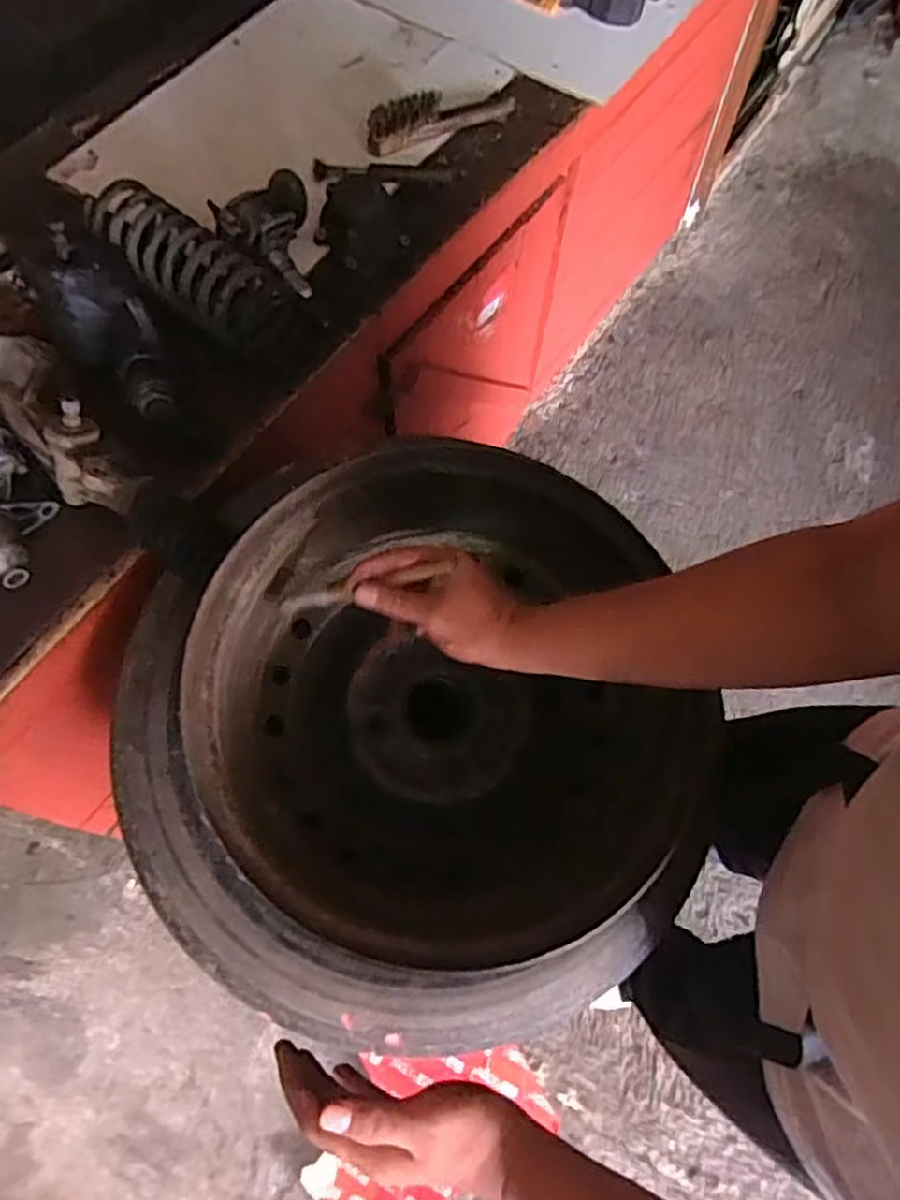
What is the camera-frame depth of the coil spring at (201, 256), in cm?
81.6
